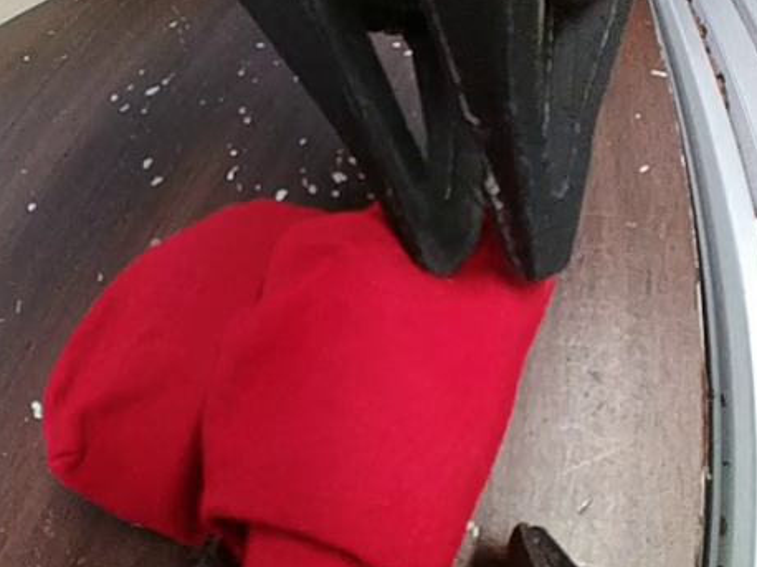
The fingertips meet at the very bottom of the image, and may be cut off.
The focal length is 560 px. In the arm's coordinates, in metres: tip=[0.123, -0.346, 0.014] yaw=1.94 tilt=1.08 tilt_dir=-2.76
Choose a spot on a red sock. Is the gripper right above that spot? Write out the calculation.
Red sock: pixel (126, 394)
Spot straight below the gripper: (375, 553)
Error right in the picture ≈ -0.049 m
Error up in the picture ≈ 0.026 m
Picture right, in the arm's axes = (cos(yaw), sin(yaw)) = (cos(1.94), sin(1.94)) = (-0.361, 0.933)
Picture up, in the arm's axes = (-sin(yaw), cos(yaw)) = (-0.933, -0.361)
Move = error right × picture right + error up × picture up = -0.049 × (-0.361, 0.933) + 0.026 × (-0.933, -0.361) = (-0.007, -0.055) m
Target = tip + move = (0.123, -0.346) + (-0.007, -0.055) = (0.116, -0.401) m
Distance to move = √((-0.007)² + (-0.055)²) = 0.055 m
Lined up (within 0.02 m)? 0.055 ≥ 0.02, so no
